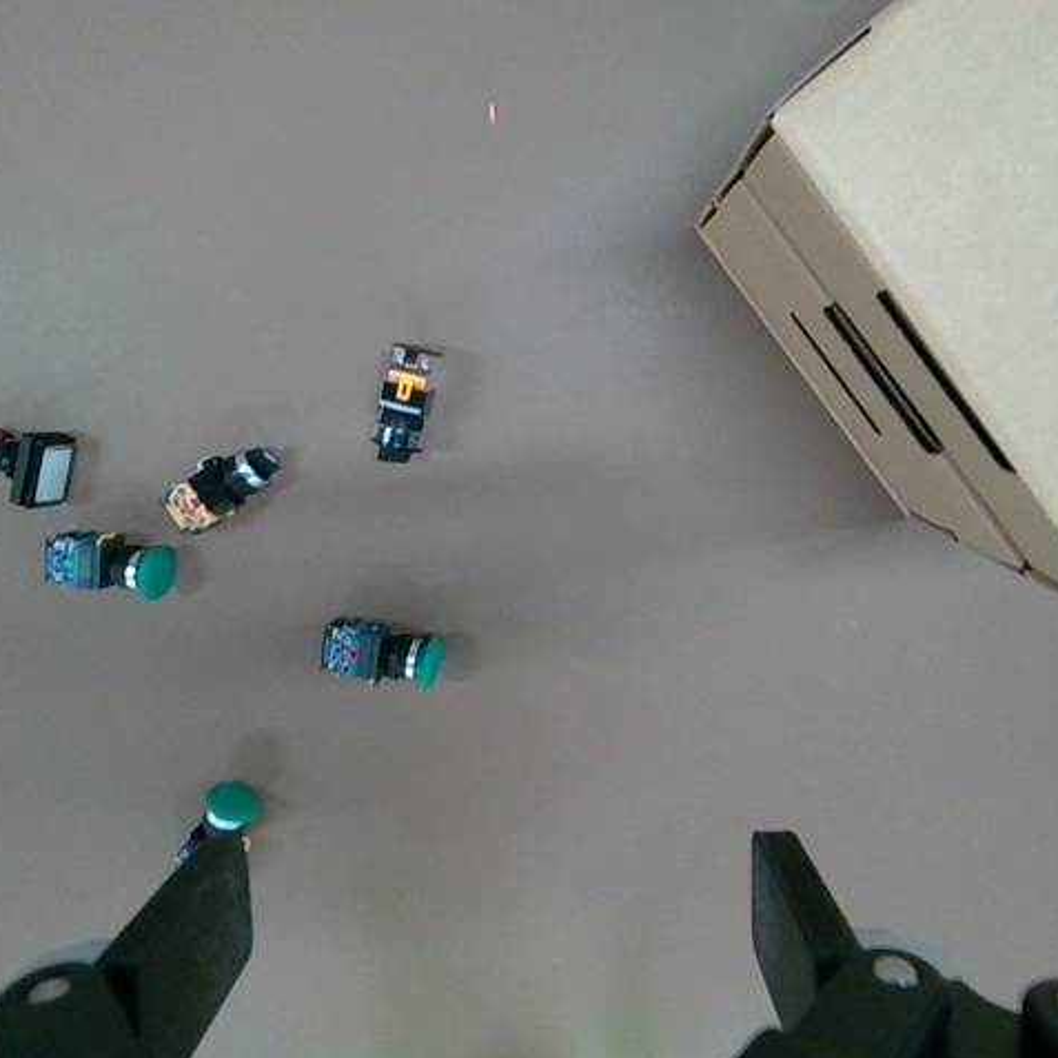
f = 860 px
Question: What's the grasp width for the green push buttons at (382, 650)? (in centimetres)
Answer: Roughly 4.0 centimetres.

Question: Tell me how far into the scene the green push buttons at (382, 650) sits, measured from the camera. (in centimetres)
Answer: The depth is 59.1 centimetres.

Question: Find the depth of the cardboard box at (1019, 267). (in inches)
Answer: Looks like 12.1 inches.

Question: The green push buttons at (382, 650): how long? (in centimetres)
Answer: It's 8.2 centimetres long.

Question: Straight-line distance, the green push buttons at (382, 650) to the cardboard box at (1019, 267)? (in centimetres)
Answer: I get 44.0 centimetres.

